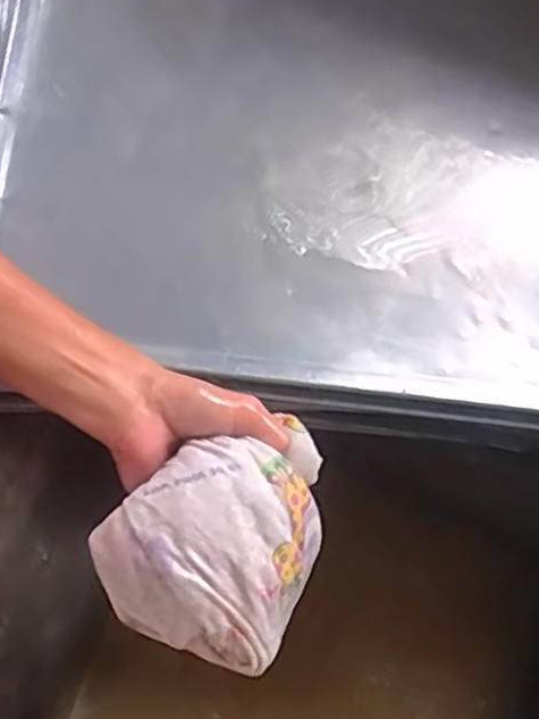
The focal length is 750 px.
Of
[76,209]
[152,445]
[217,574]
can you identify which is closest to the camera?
[217,574]

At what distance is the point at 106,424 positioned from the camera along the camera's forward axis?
0.384 m

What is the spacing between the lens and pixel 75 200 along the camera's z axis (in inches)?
20.30

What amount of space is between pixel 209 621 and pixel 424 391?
0.216 m

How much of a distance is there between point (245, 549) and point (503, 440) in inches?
10.69

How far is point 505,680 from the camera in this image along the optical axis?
0.713 m

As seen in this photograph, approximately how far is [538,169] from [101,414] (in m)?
0.364

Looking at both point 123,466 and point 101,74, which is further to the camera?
point 101,74

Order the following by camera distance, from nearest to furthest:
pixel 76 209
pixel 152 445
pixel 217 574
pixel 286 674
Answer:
pixel 217 574 < pixel 152 445 < pixel 76 209 < pixel 286 674

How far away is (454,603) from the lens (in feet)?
2.358

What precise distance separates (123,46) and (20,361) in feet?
0.961

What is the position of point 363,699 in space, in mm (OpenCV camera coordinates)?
(91, 331, 708)

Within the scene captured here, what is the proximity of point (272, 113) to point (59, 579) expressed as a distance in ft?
1.223

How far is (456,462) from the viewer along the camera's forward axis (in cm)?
61.9

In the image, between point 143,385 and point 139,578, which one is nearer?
point 139,578

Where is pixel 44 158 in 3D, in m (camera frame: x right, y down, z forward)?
(-0.156, -0.136, 0.525)

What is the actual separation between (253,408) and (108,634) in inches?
15.59

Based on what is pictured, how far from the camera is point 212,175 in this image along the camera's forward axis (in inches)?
21.31

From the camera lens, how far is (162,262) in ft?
1.667

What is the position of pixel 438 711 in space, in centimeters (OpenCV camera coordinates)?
(16.4, 34.3, 71.2)

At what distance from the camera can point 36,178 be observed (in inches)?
20.40

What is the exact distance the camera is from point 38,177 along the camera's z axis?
519mm

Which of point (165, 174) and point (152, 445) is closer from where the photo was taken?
point (152, 445)
